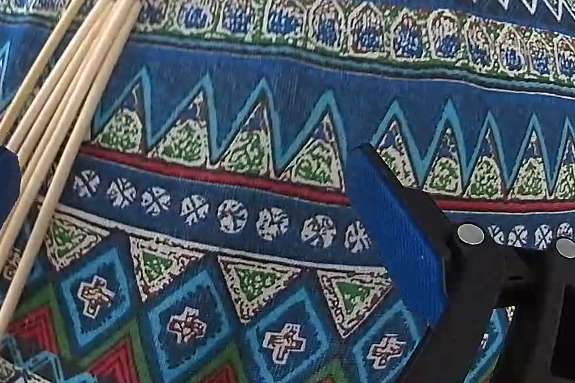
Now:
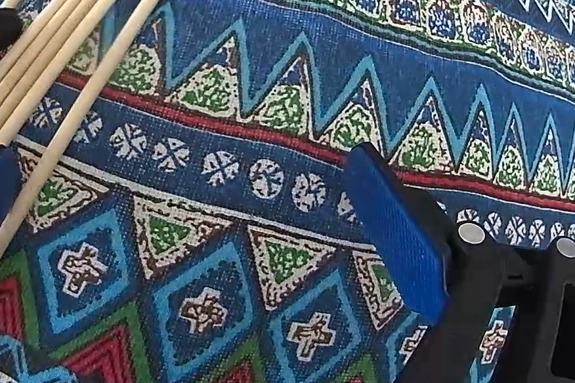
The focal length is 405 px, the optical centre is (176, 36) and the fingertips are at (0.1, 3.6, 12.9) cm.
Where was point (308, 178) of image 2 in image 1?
[271, 212]
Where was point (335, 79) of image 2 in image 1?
[296, 117]
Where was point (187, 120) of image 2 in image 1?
[166, 171]
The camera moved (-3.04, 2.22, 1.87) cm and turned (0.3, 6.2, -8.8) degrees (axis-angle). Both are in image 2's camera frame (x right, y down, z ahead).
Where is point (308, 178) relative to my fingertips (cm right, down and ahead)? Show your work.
In image 1: (271, 212)
Lens distortion: large, but it has little effect on this depth
Without the rotation = (271, 212) rotated by (-0.3, -6.2, 8.8) degrees = (198, 221)
Parallax in x = 198 − 308 = -110 px
Pixels from centre = 198 − 176 = 22 px
Depth = (focal length × move right − pixels from centre × move ahead) ÷ parallax = (405 × (-3.04) − 22 × 1.87) ÷ (-110) = (-1231.2 − 41.14) ÷ (-110) = -1272.34 ÷ (-110) = 11.6 cm
Right of the camera ≈ 4.1 cm
Down from the camera ≈ 4.4 cm
From the fingertips = (right, down, depth) − fingertips = (4.1, 4.4, 11.6) − (0.1, 3.6, 12.9) = (4.0, 0.8, -1.3) cm
Between the fingers? maybe
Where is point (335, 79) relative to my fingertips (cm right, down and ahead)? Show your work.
In image 1: (296, 117)
Lens distortion: small
Without the rotation = (296, 117) rotated by (-0.3, -6.2, 8.8) degrees = (236, 131)
Parallax in x = 236 − 335 = -99 px
Pixels from centre = 236 − 176 = 60 px
Depth = (focal length × move right − pixels from centre × move ahead) ÷ parallax = (405 × (-3.04) − 60 × 1.87) ÷ (-99) = (-1231.2 − 112.2) ÷ (-99) = -1343.4 ÷ (-99) = 13.6 cm
Right of the camera ≈ 5.6 cm
Down from the camera ≈ 1.5 cm
From the fingertips = (right, down, depth) − fingertips = (5.6, 1.5, 13.6) − (0.1, 3.6, 12.9) = (5.5, -2.1, 0.7) cm
Between the fingers? no
